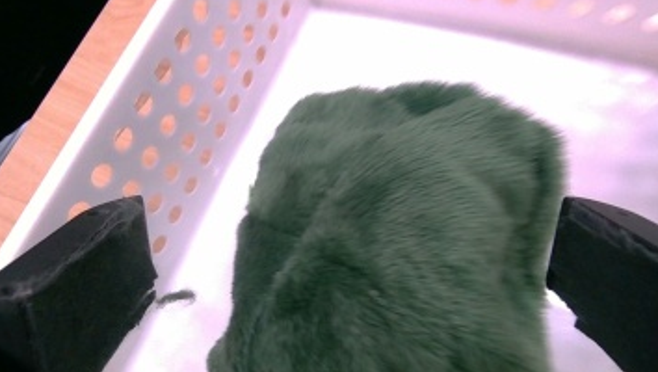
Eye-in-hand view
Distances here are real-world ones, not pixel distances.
how far is it point (52, 125) to point (551, 36)

around 279mm

In this picture, how far from the camera is point (162, 369)?

around 175mm

Let me check the distance from point (259, 142) to point (597, 239).

around 154mm

